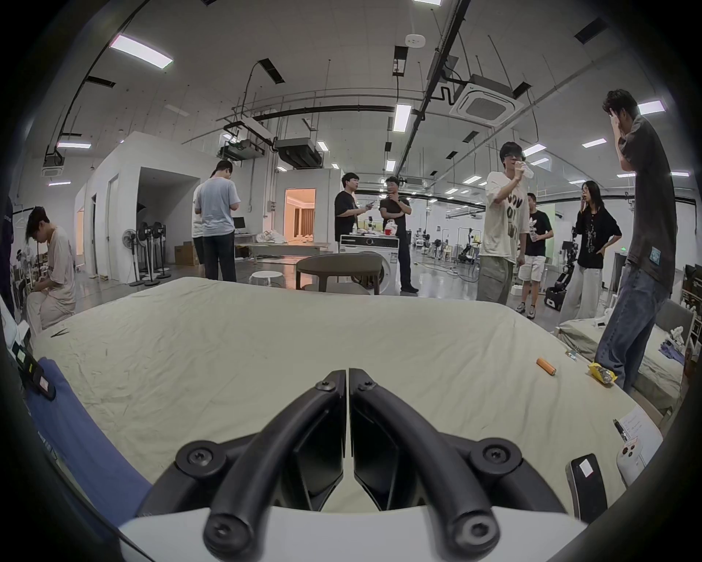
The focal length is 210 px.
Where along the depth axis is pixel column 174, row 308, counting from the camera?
63.6 cm.

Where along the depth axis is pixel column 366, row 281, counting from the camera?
182.2 cm.

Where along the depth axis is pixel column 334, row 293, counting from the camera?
102.2 cm.

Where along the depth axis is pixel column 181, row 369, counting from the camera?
34.6 cm.

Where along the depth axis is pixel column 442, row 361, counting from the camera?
47.3 cm.

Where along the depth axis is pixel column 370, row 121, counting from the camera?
613.7 cm.

